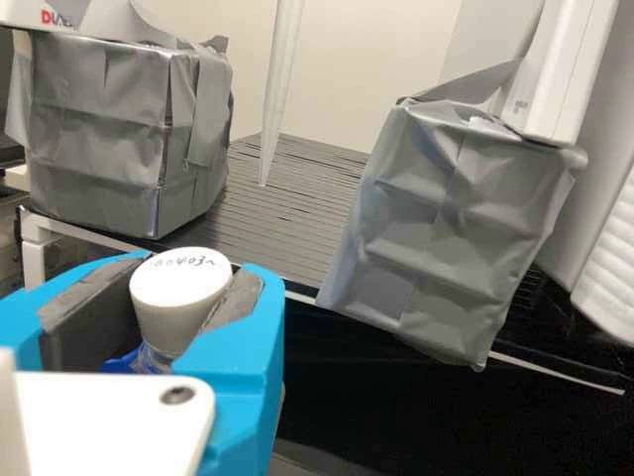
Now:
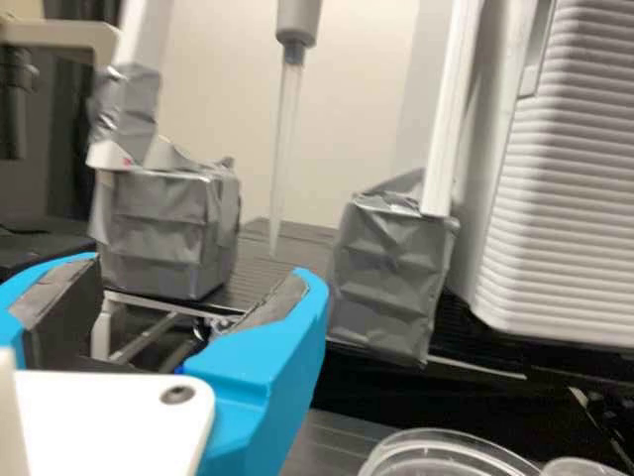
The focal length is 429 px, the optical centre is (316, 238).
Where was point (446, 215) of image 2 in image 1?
[569, 142]
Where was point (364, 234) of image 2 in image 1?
[415, 164]
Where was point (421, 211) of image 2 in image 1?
[523, 132]
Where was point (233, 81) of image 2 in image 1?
out of view
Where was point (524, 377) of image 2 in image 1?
[622, 393]
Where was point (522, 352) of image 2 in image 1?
[622, 356]
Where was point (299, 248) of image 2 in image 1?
[313, 173]
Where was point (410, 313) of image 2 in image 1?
[474, 297]
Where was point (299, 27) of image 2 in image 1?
out of view
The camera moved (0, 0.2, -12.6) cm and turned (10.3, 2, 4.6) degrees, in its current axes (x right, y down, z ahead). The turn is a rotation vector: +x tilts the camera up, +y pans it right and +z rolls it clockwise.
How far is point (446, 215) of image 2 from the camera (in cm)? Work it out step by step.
Same point in image 1: (569, 142)
Lens distortion: small
Corrected for the turn = (569, 142) rotated by (-10.3, -2, -4.6) degrees = (538, 203)
Parallax in x = 538 − 446 = 92 px
Pixels from centre = 538 − 316 = 222 px
Depth = (focal length × move right − pixels from centre × move ahead) / parallax = (429 × 0 − 222 × (-12.6)) / 92 = (0 − (-2797.2)) / 92 = 2797.2 / 92 = 30.4 cm
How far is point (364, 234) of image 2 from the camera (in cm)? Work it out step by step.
Same point in image 1: (415, 164)
Lens distortion: small
Corrected for the turn = (415, 164) rotated by (-10.3, -2, -4.6) degrees = (395, 235)
Parallax in x = 395 − 364 = 31 px
Pixels from centre = 395 − 316 = 79 px
Depth = (focal length × move right − pixels from centre × move ahead) / parallax = (429 × 0 − 79 × (-12.6)) / 31 = (0 − (-995.4)) / 31 = 995.4 / 31 = 32.1 cm
